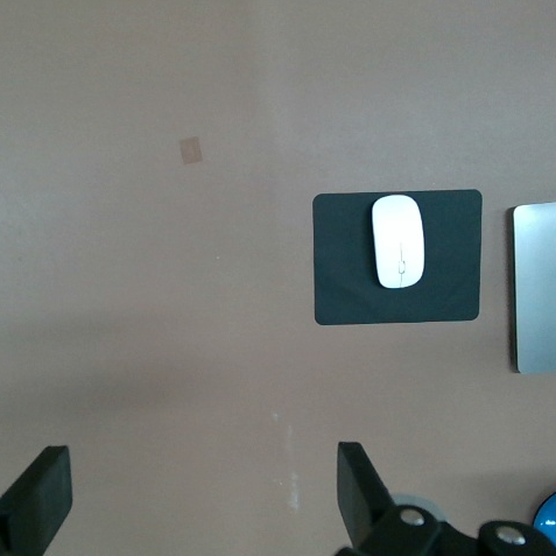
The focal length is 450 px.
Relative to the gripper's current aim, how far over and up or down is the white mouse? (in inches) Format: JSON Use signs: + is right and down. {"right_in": 8.1, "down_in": -4.0}
